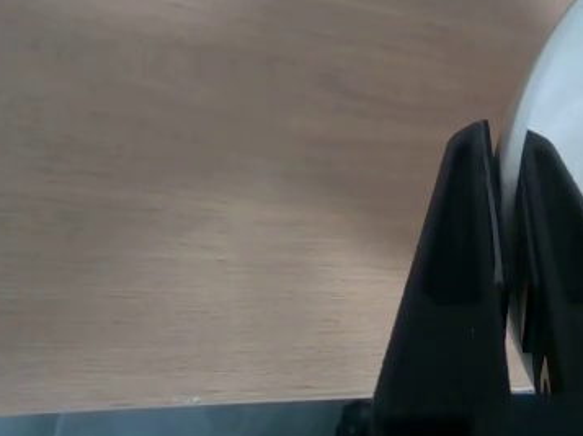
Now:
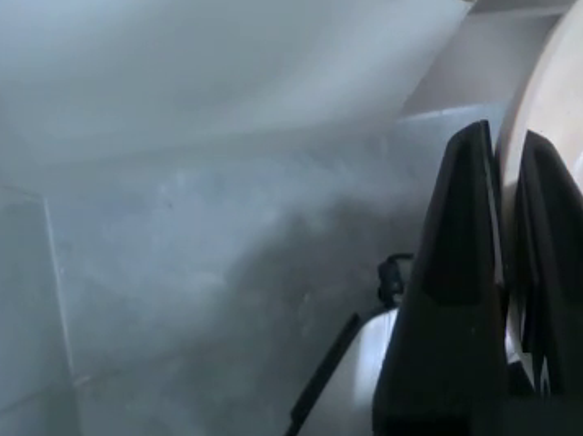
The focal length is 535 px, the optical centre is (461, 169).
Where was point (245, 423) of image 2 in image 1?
out of view
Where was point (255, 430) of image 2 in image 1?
out of view
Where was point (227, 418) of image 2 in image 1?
out of view
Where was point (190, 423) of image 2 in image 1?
out of view
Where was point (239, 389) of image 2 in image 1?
out of view
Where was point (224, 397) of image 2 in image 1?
out of view
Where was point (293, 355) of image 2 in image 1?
out of view
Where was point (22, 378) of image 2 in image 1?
out of view
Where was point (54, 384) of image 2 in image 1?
out of view
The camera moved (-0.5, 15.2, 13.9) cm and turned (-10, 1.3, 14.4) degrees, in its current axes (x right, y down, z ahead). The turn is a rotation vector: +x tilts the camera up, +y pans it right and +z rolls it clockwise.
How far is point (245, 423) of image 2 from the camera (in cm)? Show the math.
Same point in image 1: out of view, so can't triangulate
Estimated depth ≈ 70.1 cm
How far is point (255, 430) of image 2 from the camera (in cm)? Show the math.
Same point in image 1: out of view, so can't triangulate
Estimated depth ≈ 70.2 cm
